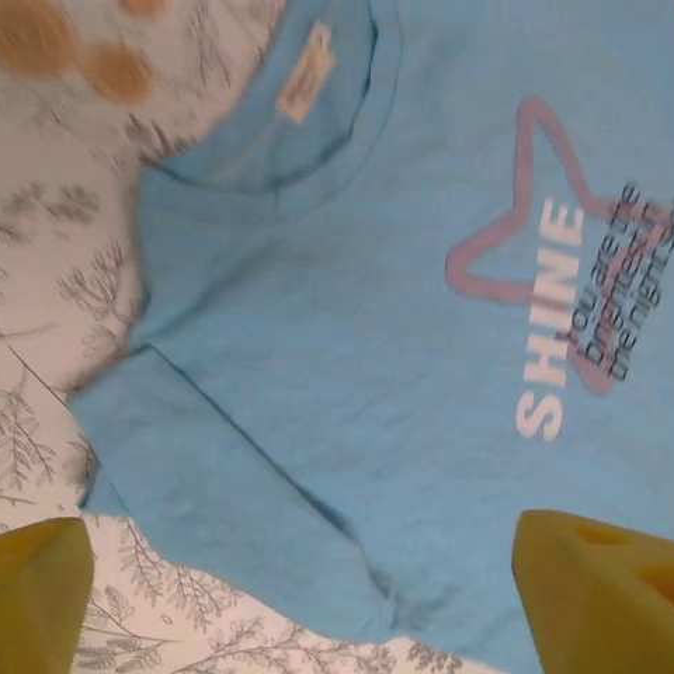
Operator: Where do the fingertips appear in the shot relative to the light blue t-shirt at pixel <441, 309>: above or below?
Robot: In the shot, the fingertips are below the light blue t-shirt at pixel <441, 309>.
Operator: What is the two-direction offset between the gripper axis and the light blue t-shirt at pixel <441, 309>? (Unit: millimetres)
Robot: The gripper should go 81 mm to the right and 46 mm down.
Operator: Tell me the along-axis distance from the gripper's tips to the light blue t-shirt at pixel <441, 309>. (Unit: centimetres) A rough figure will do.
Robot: 21 cm forward.
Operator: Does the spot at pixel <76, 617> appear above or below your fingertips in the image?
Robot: The spot at pixel <76, 617> appears below the fingertips in the image.
